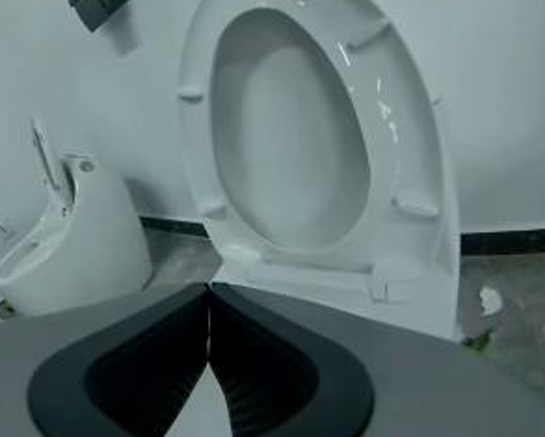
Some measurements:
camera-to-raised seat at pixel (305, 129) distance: 0.365m
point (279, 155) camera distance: 0.398m
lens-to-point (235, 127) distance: 0.389m
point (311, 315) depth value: 0.098m
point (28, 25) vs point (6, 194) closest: point (28, 25)
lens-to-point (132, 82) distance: 0.799m
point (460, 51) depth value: 0.457m
